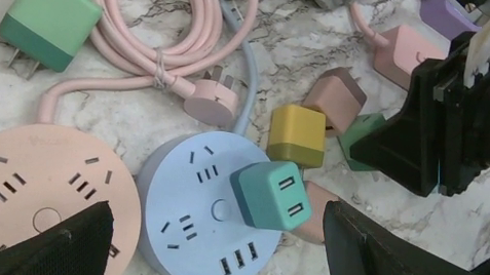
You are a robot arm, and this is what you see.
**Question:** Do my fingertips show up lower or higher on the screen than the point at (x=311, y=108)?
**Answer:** lower

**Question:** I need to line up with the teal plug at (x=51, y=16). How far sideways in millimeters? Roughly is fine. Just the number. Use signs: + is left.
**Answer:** 95

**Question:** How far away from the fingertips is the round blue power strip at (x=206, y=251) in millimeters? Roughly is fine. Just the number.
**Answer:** 153

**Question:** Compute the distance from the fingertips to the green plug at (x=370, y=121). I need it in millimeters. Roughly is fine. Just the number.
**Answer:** 261

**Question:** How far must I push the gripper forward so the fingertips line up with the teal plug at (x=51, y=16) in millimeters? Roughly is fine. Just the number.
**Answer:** 135

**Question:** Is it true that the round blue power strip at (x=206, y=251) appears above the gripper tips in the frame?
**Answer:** no

